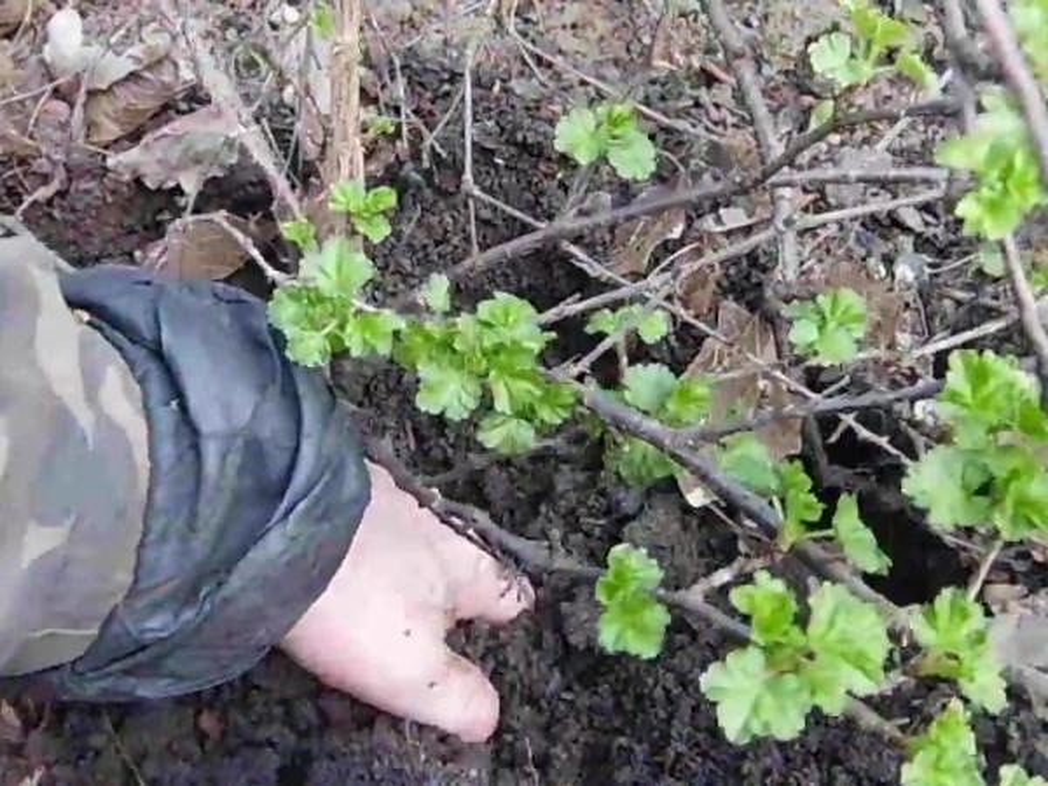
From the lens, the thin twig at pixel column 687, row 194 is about 89 centimeters away.
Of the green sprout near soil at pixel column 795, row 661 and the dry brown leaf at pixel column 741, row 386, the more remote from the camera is the dry brown leaf.
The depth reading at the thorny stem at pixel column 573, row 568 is 92 centimeters.
